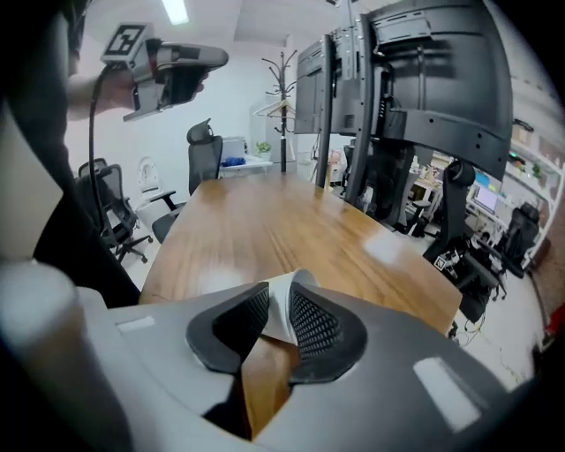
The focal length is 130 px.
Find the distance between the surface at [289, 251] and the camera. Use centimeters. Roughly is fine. 25 cm.
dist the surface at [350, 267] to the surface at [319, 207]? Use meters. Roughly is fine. 0.24 m.
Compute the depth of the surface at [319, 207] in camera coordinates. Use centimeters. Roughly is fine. 42 cm.
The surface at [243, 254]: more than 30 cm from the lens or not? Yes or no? No.
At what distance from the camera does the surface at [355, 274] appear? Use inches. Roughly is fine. 8 in.
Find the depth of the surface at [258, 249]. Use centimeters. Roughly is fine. 26 cm.
